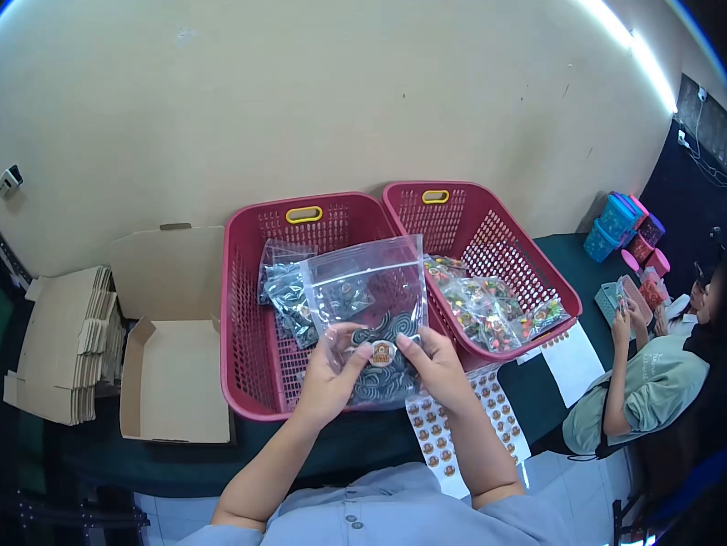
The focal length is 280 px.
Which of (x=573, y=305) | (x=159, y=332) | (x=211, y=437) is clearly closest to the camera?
(x=211, y=437)

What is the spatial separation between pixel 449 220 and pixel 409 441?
71.7cm

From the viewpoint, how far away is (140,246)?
2.054ft

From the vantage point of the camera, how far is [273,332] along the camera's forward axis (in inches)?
31.58

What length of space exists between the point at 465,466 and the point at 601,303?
1237 mm

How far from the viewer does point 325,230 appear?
0.827 meters

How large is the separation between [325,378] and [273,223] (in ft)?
1.870

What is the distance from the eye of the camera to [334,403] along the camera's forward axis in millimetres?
295

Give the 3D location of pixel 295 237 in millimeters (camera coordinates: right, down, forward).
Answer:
(-203, -105, 811)

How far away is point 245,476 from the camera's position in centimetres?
27.6

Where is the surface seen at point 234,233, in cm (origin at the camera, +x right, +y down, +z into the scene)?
(-33.2, -10.4, 66.1)

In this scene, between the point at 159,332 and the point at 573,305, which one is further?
the point at 159,332

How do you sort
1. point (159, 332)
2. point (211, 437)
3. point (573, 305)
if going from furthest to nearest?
point (159, 332) > point (573, 305) > point (211, 437)

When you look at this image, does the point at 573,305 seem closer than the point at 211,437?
No

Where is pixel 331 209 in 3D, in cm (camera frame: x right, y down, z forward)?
(-9.1, -18.3, 79.1)

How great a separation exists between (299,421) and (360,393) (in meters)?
0.087

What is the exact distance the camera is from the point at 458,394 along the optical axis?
0.298m

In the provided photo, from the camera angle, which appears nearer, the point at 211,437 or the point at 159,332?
the point at 211,437

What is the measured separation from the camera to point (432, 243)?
99.9cm

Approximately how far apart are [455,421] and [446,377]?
7.5cm

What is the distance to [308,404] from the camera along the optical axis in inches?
11.51

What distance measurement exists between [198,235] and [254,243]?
0.179 m

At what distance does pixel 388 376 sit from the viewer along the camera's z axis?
0.328m
